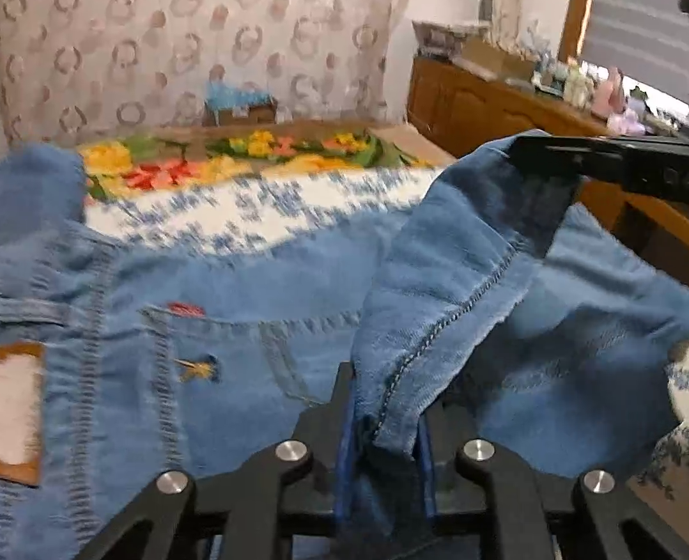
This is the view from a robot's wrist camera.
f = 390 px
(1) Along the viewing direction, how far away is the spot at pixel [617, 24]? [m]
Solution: roughly 1.219 m
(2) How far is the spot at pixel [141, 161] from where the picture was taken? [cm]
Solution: roughly 107.5 cm
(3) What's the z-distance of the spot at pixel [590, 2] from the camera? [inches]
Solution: roughly 51.3 in
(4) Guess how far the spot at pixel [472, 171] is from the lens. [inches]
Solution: roughly 7.7 in
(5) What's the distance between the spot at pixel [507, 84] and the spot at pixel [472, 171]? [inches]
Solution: roughly 66.1 in
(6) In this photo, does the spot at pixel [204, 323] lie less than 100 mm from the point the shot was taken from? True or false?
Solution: false
